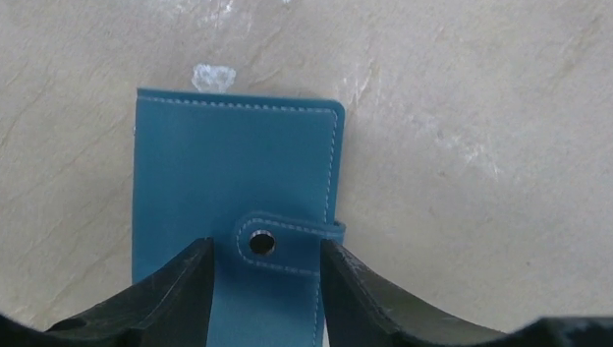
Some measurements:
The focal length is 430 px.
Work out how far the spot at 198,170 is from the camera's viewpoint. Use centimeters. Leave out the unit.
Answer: 15.2
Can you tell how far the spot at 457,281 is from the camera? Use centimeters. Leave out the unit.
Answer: 18.4
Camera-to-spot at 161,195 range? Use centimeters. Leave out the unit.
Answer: 15.4
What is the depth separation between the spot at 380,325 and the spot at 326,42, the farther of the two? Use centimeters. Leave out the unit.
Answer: 8.7
